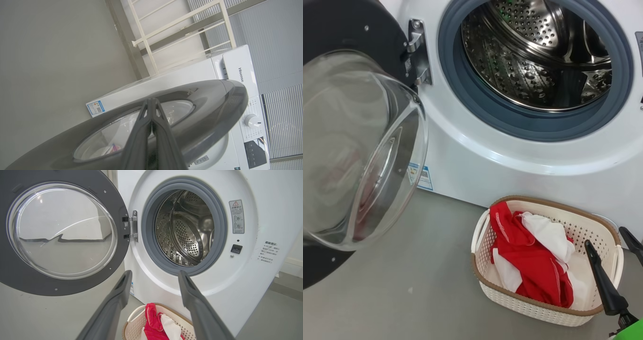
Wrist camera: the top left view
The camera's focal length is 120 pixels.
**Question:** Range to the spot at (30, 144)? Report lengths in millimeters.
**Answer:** 424 mm

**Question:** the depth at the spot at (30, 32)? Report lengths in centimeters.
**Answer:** 53.2 cm

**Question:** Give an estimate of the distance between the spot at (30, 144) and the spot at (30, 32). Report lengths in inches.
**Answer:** 21.2 in

